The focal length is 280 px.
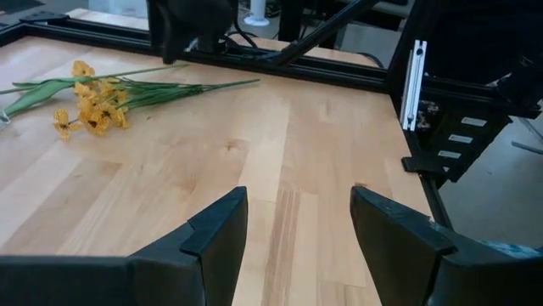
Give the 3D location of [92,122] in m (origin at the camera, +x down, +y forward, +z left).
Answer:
(-0.043, 0.355, 0.237)

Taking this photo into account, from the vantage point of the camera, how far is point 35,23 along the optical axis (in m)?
0.55

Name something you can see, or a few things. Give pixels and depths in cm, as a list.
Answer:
- spray (97, 101): 35.7 cm

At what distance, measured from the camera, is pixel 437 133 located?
56.4 centimetres

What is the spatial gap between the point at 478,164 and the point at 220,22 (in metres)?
2.08

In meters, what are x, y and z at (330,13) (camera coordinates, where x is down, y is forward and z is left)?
(-0.446, 0.857, -0.178)

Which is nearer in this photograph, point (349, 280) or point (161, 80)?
point (349, 280)

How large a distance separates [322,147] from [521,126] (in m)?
2.79

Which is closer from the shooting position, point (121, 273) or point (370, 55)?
point (121, 273)

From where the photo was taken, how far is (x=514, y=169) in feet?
5.94

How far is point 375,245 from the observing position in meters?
0.09

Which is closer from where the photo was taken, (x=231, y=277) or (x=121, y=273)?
(x=121, y=273)

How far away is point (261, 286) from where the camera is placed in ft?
0.79

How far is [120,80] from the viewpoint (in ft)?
1.35

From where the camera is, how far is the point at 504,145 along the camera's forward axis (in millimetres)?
2025

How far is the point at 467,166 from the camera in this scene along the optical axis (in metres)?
0.60

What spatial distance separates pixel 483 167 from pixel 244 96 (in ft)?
6.41

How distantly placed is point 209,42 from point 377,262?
0.52 m
